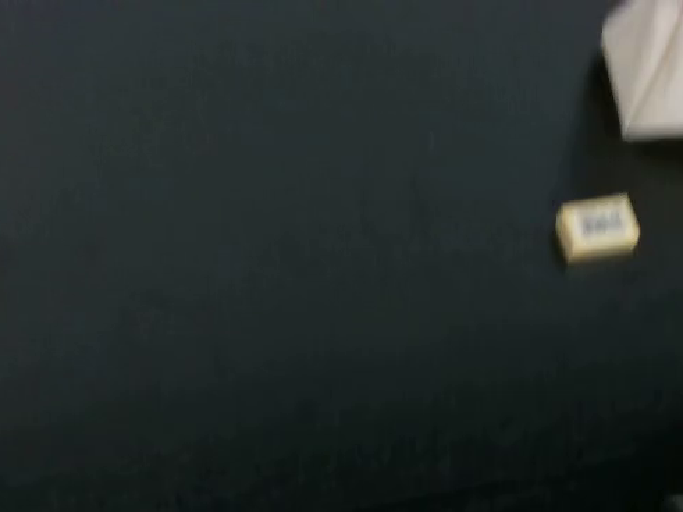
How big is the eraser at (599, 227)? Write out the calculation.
Actual size ≈ 3.9 cm
Opposite edges: (558, 234), (637, 222)
Size in pixels = √((637 - 558)² + (234 - 222)²) = 80 px
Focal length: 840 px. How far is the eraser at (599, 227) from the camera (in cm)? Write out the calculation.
Distance from the camera = focal length · actual size / size in pixels = 840 · 3.9 / 80 = 41.0 cm
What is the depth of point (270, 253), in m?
0.399
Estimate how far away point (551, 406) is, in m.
0.378
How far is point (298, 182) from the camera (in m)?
0.415
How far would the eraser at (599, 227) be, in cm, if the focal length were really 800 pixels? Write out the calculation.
Distance from the camera = focal length · actual size / size in pixels = 800 · 3.9 / 80 = 39.0 cm
